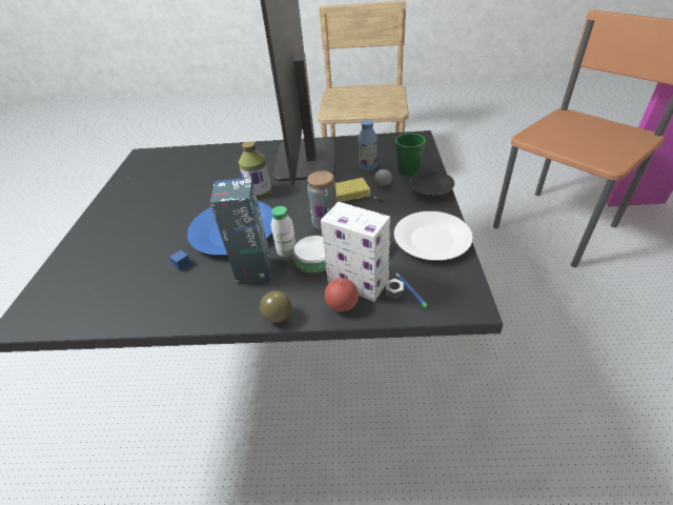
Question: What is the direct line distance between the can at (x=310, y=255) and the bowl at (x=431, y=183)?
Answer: ~0.41 meters

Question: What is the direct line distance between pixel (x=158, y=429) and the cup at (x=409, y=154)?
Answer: ~1.17 meters

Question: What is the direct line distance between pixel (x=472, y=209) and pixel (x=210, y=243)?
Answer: ~1.54 meters

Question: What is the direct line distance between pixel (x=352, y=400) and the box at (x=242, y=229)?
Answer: ~0.86 meters

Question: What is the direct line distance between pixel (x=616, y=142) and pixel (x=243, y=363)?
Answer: ~1.66 meters

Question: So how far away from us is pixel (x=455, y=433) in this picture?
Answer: It's 1.26 meters away.

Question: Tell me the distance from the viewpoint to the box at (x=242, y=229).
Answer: The depth is 0.74 meters.

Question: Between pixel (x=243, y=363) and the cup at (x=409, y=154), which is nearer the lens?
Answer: I'd say the cup at (x=409, y=154).

